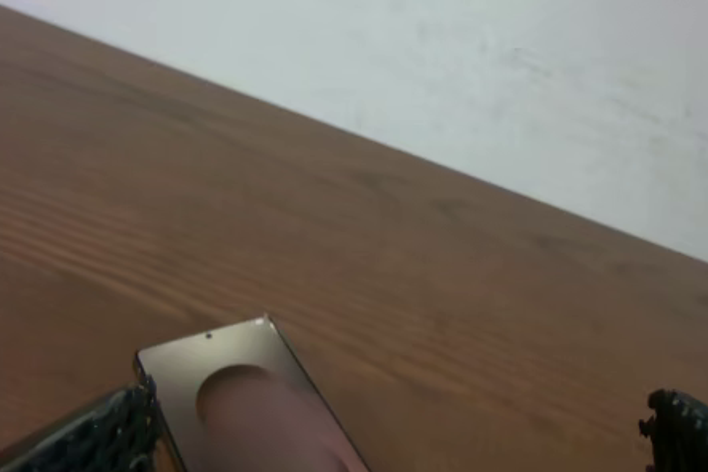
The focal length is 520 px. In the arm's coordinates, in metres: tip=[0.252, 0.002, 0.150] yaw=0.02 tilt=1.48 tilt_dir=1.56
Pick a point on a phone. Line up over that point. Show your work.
Phone: at (272, 466)
Going straight down, the gripper lands: below the image
Offset right in the image ≈ -0.014 m
Offset up in the image ≈ 0.086 m
Image right, in the arm's axes = (cos(yaw), sin(yaw)) = (cos(0.02), sin(0.02)) = (1.000, 0.020)
Image up, in the arm's axes = (-sin(yaw), cos(yaw)) = (-0.020, 1.000)
Move = offset right × image right + offset up × image up = -0.014 × (1.000, 0.020) + 0.086 × (-0.020, 1.000) = (-0.016, 0.086) m
Goal = tip + move = (0.252, 0.002) + (-0.016, 0.086) = (0.236, 0.088) m
Distance to move = √((-0.016)² + 0.086²) = 0.087 m
Lined up before the move (within 0.02 m)? 0.087 ≥ 0.02, so no
